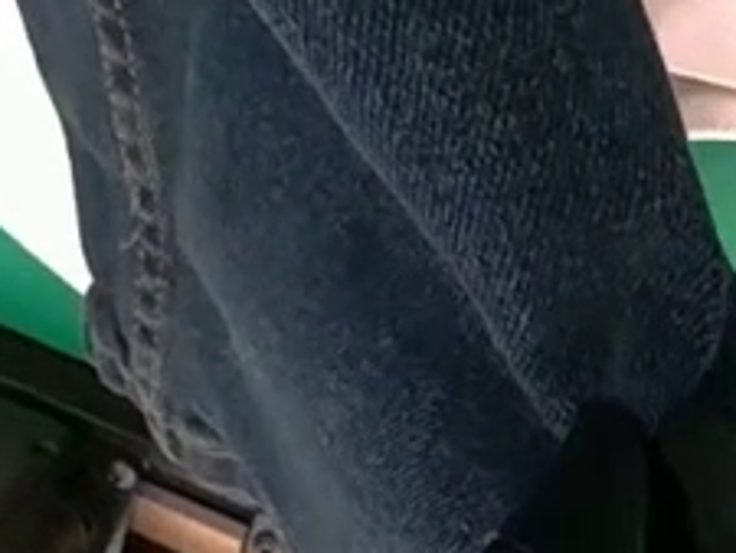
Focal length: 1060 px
Question: distance from camera to pixel <606, 263>, in inches?
Answer: roughly 4.1 inches

Question: Any idea how far pixel <606, 263> is from pixel <462, 335>, in inches?
Answer: roughly 1.0 inches

Question: Pixel <462, 335> or pixel <14, 391>, farther from camera?
Answer: pixel <14, 391>

Question: Tell me the distance from the viewpoint to pixel <204, 531>. In inches, please.
Answer: roughly 12.7 inches

Question: what is distance of pixel <158, 495> to the camera
In inches, please.
Answer: roughly 12.3 inches

Question: Farther one, pixel <40, 296> or pixel <475, 171>?
Answer: pixel <40, 296>

Question: How distant is pixel <40, 296> from pixel <204, 531>, in inches?
Answer: roughly 3.3 inches

Question: Could you tell me how far apart pixel <475, 171> and pixel <158, 495> really are, in inches?
Answer: roughly 9.0 inches

